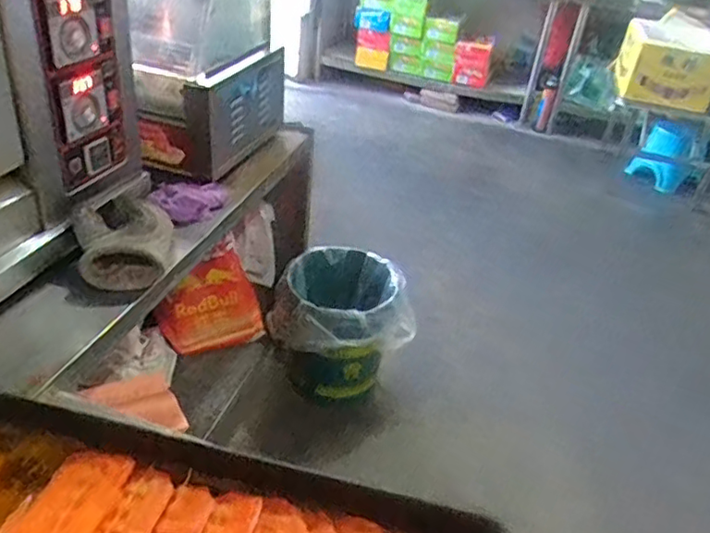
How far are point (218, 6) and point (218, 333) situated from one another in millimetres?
795

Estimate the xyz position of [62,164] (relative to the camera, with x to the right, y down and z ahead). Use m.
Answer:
(-0.440, -0.154, 0.906)

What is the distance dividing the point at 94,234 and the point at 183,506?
20.12 inches

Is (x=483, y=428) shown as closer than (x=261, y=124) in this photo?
No

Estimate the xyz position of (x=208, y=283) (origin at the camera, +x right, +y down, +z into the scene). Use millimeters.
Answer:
(-368, 43, 1513)

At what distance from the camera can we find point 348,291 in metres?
1.708

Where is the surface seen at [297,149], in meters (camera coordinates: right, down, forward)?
(-0.141, -0.284, 1.465)

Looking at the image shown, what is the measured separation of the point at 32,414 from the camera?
2.127ft

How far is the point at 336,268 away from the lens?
1693 millimetres

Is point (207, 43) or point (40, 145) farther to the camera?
point (207, 43)

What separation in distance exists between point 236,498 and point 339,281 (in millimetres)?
1119

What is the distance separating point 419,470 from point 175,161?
3.629ft

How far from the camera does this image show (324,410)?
1686 mm

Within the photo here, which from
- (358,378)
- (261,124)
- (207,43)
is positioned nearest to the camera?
(207,43)

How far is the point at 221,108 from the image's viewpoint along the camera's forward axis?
1.184 meters

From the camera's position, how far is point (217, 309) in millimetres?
1535

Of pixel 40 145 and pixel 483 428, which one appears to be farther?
pixel 483 428

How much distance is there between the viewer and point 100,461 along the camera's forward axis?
62.4 cm

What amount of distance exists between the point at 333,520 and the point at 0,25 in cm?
71.3

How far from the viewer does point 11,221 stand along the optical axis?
880 millimetres

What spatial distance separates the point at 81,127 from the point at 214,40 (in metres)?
0.350

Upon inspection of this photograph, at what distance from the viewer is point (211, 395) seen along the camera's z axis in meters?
1.544

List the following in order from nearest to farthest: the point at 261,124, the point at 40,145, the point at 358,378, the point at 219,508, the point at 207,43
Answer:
1. the point at 219,508
2. the point at 40,145
3. the point at 207,43
4. the point at 261,124
5. the point at 358,378
